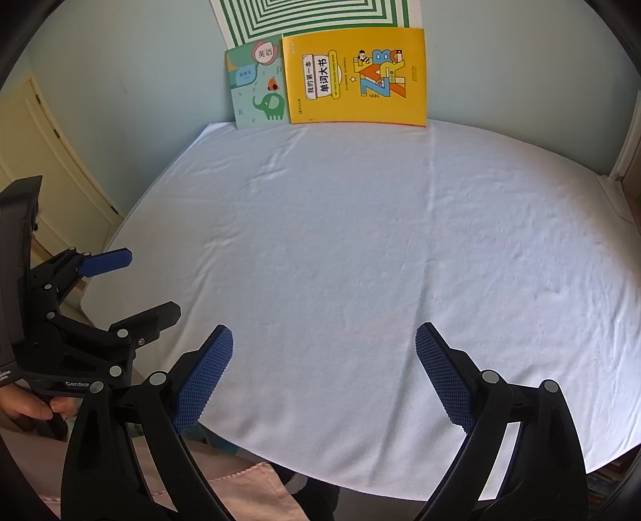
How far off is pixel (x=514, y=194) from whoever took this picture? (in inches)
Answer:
13 inches
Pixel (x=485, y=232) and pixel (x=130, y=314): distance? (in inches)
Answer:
23 inches
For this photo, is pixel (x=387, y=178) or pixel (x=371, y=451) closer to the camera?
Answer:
pixel (x=371, y=451)
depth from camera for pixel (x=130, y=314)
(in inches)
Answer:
13 inches
